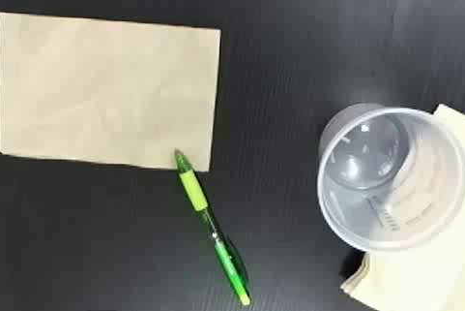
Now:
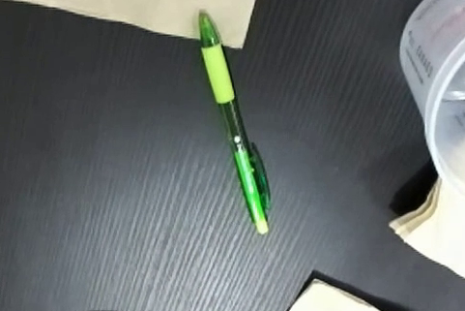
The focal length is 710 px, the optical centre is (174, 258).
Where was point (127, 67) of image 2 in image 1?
[130, 194]
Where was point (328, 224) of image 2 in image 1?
[295, 293]
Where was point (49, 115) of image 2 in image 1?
[80, 235]
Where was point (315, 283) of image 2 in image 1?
out of view
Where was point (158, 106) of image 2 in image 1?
[155, 218]
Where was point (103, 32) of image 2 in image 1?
[111, 172]
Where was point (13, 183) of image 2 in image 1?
[58, 288]
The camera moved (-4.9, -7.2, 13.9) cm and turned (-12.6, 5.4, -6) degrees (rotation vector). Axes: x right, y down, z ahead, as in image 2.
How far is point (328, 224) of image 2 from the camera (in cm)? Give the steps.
Match in image 1: (295, 293)
Lens distortion: small
Corrected for the turn = (295, 293) rotated by (12.6, -5.4, 6) degrees = (232, 145)
Shift in x = 232 − 328 = -96 px
Pixels from centre = 232 − 174 = 58 px
Depth = (focal length × move right − pixels from centre × move ahead) ÷ shift = (710 × (-4.9) − 58 × 13.9) ÷ (-96) = (-3479 − 806.2) ÷ (-96) = -4285.2 ÷ (-96) = 44.6 cm
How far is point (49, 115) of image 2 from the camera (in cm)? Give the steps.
Match in image 1: (80, 235)
Lens distortion: small
Corrected for the turn = (80, 235) rotated by (12.6, -5.4, 6) degrees = (18, 59)
Shift in y = 59 − 115 = -56 px
Pixels from centre = 59 − 258 = -199 px
Depth = (focal length × move down − pixels from centre × move ahead) ÷ shift = (710 × (-7.2) − (-199) × 13.9) ÷ (-56) = (-5112 − (-2766.1)) ÷ (-56) = -2345.9 ÷ (-56) = 41.9 cm
